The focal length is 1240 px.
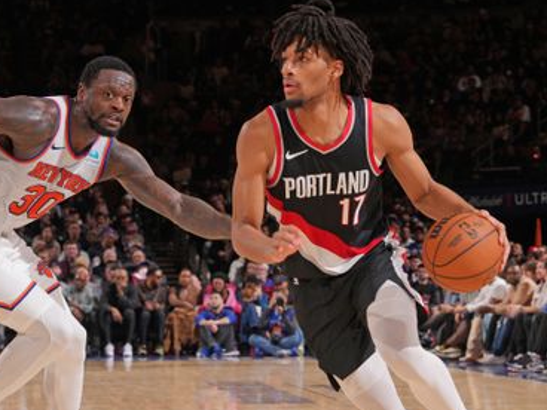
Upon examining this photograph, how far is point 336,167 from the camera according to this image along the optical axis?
466 centimetres

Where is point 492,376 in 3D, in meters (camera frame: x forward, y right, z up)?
(12.65, 2.25, -1.76)

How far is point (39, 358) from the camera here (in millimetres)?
4948

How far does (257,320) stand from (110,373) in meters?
4.45

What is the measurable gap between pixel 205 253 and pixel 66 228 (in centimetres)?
237

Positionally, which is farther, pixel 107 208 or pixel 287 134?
pixel 107 208

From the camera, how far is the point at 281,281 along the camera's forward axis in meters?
18.5

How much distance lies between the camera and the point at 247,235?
14.6ft

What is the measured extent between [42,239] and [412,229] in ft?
20.5

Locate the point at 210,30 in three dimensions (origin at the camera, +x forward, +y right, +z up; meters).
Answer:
(28.85, -1.45, 4.03)

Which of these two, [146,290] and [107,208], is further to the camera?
[107,208]

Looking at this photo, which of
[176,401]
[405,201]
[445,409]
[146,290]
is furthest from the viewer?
[405,201]

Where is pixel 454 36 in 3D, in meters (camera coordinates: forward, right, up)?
(27.09, 3.94, 3.68)

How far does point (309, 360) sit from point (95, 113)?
1186 centimetres

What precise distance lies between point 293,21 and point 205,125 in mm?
21090

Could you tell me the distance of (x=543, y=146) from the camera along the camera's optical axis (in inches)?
930

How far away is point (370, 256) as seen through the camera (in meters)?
4.74

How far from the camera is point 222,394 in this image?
10.3 m

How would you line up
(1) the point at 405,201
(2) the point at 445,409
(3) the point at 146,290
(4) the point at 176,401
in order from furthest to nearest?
(1) the point at 405,201 > (3) the point at 146,290 > (4) the point at 176,401 > (2) the point at 445,409

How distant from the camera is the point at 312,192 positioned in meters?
4.66

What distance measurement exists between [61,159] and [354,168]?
3.89 ft

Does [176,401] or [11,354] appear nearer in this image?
[11,354]

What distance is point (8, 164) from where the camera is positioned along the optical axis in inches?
196
